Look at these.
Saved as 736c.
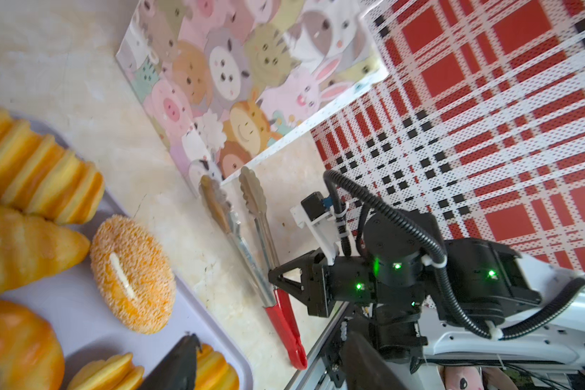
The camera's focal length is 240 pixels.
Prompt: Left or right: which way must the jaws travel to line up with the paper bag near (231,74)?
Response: Left.

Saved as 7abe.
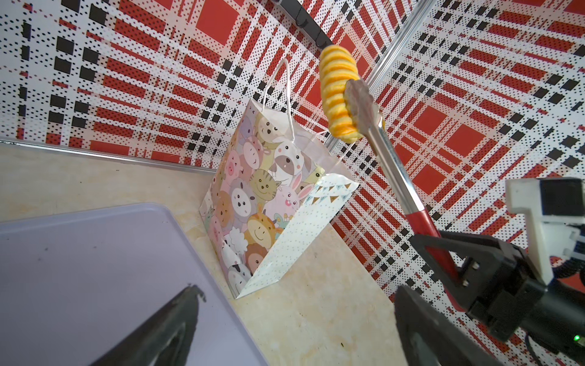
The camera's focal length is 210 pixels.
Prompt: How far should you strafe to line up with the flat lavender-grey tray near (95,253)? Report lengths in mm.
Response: 285 millimeters left.

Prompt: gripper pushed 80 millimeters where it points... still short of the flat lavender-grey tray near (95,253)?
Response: Yes.

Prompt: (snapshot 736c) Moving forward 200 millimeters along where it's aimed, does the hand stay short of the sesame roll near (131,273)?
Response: No.

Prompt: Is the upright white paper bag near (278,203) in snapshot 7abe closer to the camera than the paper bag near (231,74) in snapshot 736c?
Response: No.

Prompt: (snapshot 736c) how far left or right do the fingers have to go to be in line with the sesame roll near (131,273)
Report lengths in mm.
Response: 123 millimeters left.

